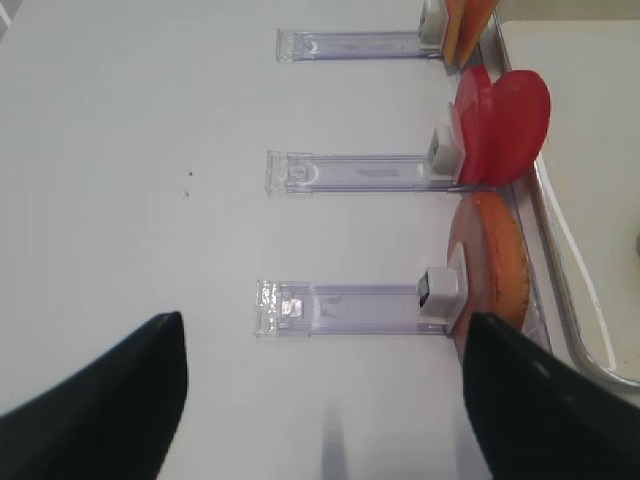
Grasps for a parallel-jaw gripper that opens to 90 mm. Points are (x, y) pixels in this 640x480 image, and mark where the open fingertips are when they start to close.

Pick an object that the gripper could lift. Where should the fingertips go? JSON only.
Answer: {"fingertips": [[441, 110], [559, 146]]}

